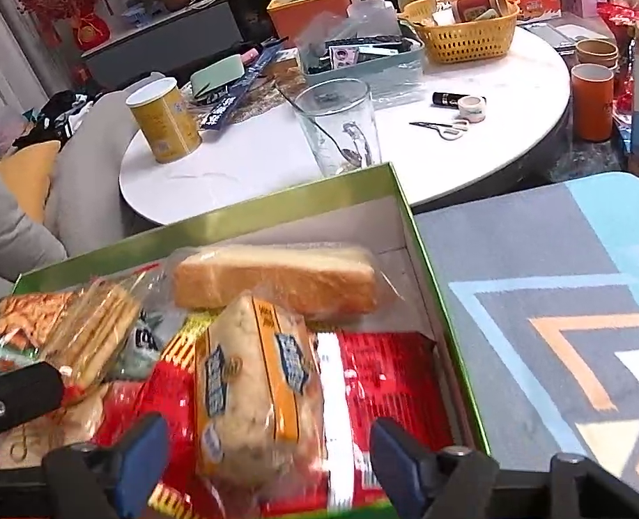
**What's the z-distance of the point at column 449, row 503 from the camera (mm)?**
72

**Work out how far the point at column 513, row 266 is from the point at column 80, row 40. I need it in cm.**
222.7

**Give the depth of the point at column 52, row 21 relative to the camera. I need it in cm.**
187.3

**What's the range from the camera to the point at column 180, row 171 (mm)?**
742

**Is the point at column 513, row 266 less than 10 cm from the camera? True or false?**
false

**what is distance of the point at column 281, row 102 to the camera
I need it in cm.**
82.2

